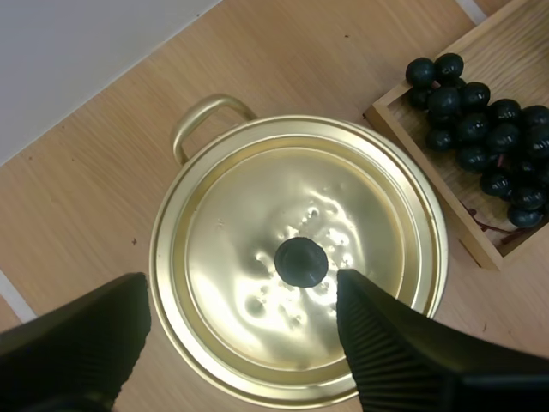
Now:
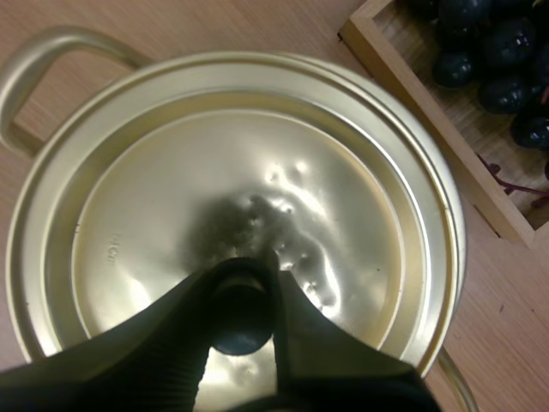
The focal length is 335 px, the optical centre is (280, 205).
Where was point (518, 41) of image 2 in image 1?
[477, 125]
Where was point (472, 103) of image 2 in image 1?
[454, 165]
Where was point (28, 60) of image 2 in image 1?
[202, 110]
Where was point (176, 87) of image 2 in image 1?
[272, 133]
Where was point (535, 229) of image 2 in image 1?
[503, 256]
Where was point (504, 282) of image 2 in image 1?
[486, 305]
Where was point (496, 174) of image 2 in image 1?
[474, 216]
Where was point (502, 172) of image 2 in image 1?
[478, 215]
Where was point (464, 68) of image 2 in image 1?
[446, 139]
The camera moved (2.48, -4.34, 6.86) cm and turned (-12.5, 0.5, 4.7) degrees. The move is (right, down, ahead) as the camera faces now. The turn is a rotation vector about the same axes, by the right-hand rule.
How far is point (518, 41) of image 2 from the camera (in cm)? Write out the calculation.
Same point in image 1: (477, 125)
Lens distortion: small
Without the rotation = (477, 125) rotated by (12.5, -0.5, -4.7) degrees = (479, 25)
Disparity in x = 479 − 518 = -39 px
Pixels from centre = 479 − 280 = 199 px
Depth = (focal length × move right − pixels from centre × move ahead) / disparity = (335 × 2.48 − 199 × 6.86) / (-39) = (830.8 − 1365.14) / (-39) = -534.34 / (-39) = 13.7 cm
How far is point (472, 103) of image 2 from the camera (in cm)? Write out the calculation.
Same point in image 1: (454, 165)
Lens distortion: small
Without the rotation = (454, 165) rotated by (12.5, -0.5, -4.7) degrees = (453, 73)
Disparity in y = 73 − 103 = -30 px
Pixels from centre = 73 − 205 = -132 px
Depth = (focal length × move down − pixels from centre × move ahead) / disparity = (335 × (-4.34) − (-132) × 6.86) / (-30) = (-1453.9 − (-905.52)) / (-30) = -548.38 / (-30) = 18.3 cm
